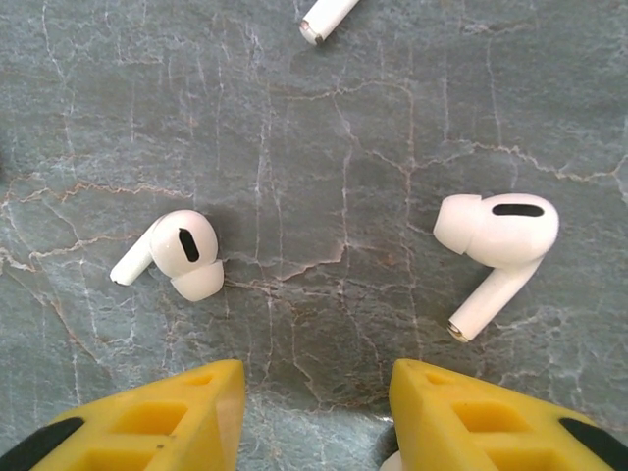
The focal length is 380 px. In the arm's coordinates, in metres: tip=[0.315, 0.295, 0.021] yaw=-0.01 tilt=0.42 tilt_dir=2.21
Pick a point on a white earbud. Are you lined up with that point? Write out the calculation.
White earbud: at (506, 231)
Spot straight below the gripper: (323, 369)
Gap right in the picture ≈ 0.039 m
Gap up in the picture ≈ 0.037 m
Picture right, in the arm's axes = (cos(yaw), sin(yaw)) = (cos(-0.01), sin(-0.01)) = (1.000, -0.010)
Picture up, in the arm's axes = (-sin(yaw), cos(yaw)) = (0.010, 1.000)
Move = gap right · picture right + gap up · picture up = 0.039 · (1.000, -0.010) + 0.037 · (0.010, 1.000) = (0.039, 0.037) m
Target = tip + move = (0.315, 0.295) + (0.039, 0.037) = (0.354, 0.332) m
Length of the move = √(0.039² + 0.037²) = 0.054 m
Lined up (within 0.02 m)? 0.054 ≥ 0.02, so no
